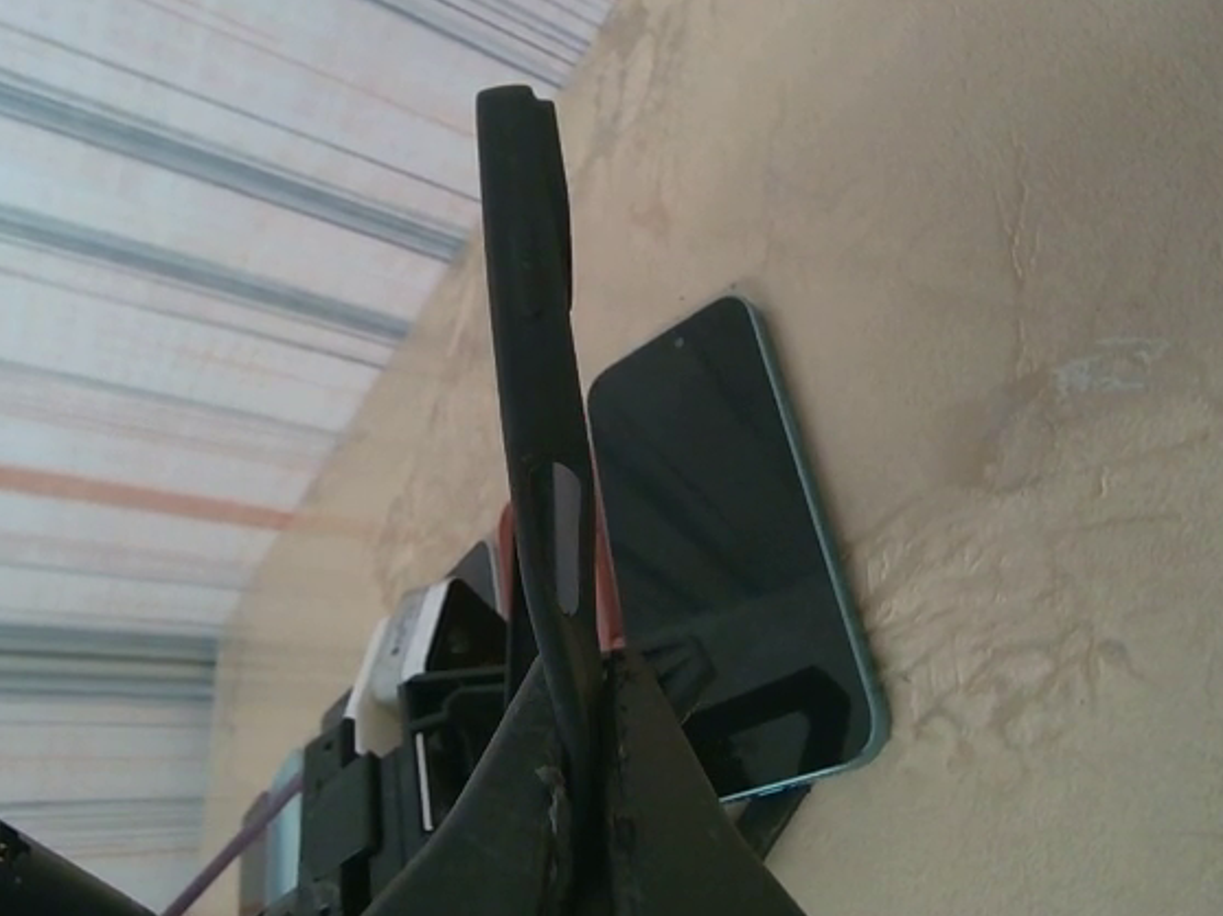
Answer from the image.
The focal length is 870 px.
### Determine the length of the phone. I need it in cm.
15.3

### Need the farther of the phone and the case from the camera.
phone

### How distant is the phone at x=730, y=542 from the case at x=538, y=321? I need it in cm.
17.3

